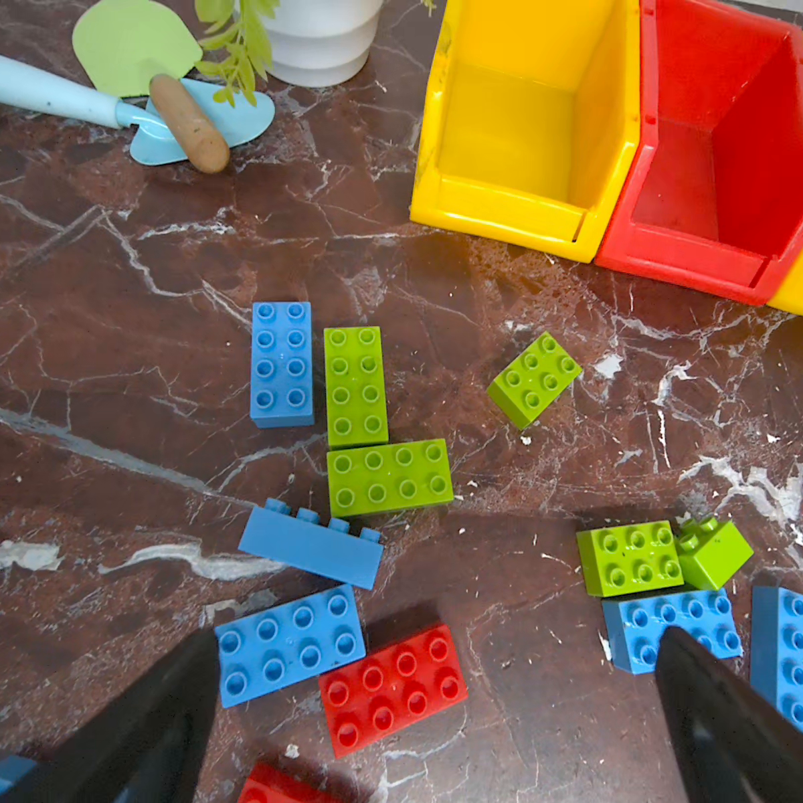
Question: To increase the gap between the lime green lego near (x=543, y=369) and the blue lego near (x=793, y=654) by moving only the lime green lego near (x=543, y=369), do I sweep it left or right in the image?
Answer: left

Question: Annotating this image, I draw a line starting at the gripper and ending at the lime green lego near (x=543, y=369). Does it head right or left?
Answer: right

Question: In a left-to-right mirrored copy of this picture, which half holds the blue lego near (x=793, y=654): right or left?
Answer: left

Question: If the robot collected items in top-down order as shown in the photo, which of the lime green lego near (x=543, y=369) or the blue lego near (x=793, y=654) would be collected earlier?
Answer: the lime green lego

